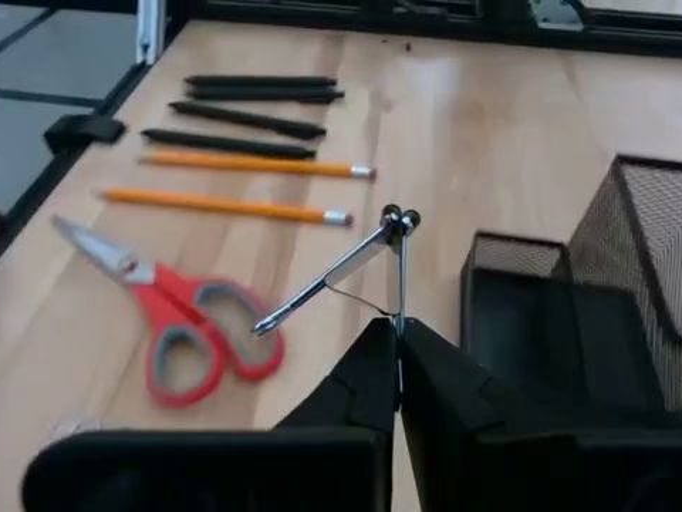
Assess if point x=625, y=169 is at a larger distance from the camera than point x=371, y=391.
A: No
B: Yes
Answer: B
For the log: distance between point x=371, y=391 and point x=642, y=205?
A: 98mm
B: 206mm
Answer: B
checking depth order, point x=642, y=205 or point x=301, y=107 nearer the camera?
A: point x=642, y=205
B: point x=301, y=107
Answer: A
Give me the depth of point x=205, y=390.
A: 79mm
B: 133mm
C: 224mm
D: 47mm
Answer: C
